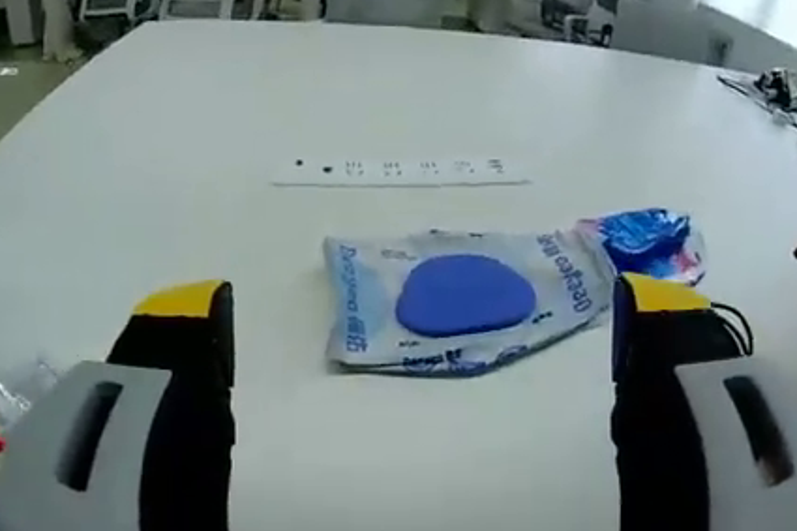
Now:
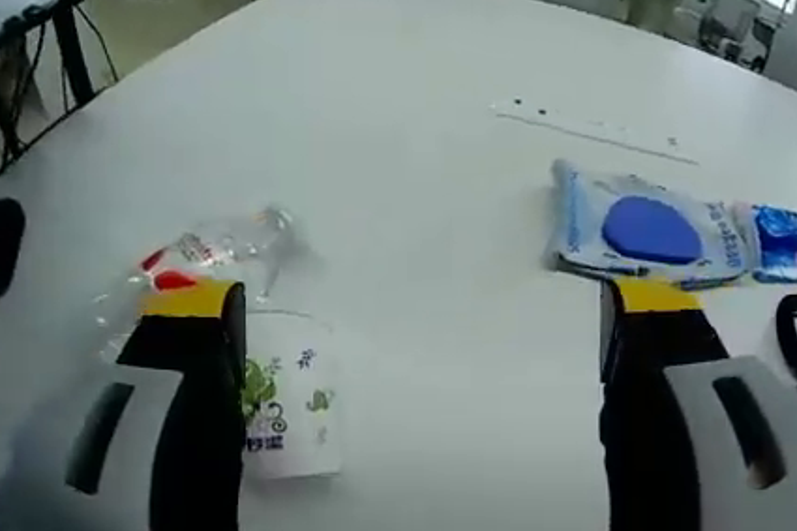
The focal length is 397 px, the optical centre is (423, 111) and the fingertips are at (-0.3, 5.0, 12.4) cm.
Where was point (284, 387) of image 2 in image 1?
out of view
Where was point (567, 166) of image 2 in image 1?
[338, 244]
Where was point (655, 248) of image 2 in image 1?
[469, 318]
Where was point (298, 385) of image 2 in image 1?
out of view
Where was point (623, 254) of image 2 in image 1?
[428, 336]
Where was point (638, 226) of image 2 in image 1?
[444, 294]
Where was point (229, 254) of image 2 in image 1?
[15, 410]
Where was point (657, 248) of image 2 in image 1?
[472, 317]
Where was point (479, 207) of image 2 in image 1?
[248, 310]
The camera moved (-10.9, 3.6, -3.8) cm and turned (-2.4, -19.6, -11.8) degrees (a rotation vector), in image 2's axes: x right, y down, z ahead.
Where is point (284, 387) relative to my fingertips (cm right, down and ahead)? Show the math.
Same point in image 1: out of view, so can't triangulate
Estimated depth ≈ 13.2 cm
Right of the camera ≈ -6.0 cm
Down from the camera ≈ 11.8 cm
From the fingertips = (right, down, depth) - fingertips = (-6.0, 11.8, 13.2) - (-0.3, 5.0, 12.4) = (-5.7, 6.8, 0.8) cm
Would closing now pinch that exact spot? no
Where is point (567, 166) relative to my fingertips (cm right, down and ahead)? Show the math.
Same point in image 1: (338, 244)
Lens distortion: too large to triangulate
Estimated depth ≈ 33.3 cm
Right of the camera ≈ 12.7 cm
Down from the camera ≈ 4.9 cm
From the fingertips = (right, down, depth) - fingertips = (12.7, 4.9, 33.3) - (-0.3, 5.0, 12.4) = (13.0, -0.1, 20.9) cm
Would closing now pinch that exact spot? no
